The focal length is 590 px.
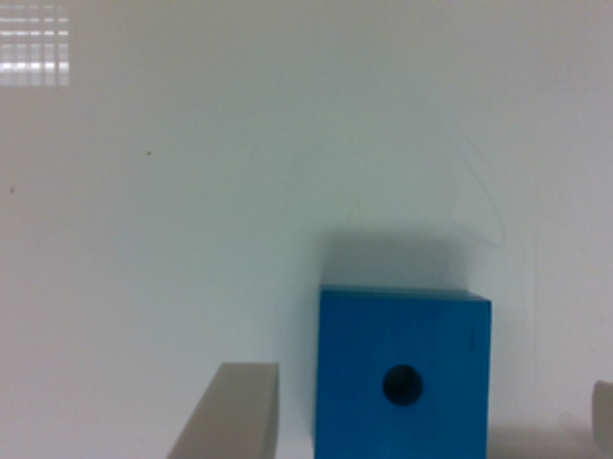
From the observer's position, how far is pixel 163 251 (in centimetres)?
26.0

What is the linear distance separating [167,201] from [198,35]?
7.4cm

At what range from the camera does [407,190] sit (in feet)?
0.860

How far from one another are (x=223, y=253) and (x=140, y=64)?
0.295ft

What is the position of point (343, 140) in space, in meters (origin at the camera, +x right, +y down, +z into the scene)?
(0.016, -0.039, 0.261)

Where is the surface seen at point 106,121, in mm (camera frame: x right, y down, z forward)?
(-88, -47, 257)

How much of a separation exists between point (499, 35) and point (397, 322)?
134 mm

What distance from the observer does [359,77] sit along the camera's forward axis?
26.0cm

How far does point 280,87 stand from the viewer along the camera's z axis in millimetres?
259

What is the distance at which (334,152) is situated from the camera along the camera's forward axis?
10.26 inches

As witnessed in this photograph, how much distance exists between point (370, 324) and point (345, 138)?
0.083m

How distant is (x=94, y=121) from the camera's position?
0.257 metres

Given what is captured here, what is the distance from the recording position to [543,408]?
0.268m

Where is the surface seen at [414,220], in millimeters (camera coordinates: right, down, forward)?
(48, -3, 263)

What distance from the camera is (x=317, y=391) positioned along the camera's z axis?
0.777 feet

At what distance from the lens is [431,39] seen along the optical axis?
0.853ft

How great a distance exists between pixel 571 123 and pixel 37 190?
23.7 cm
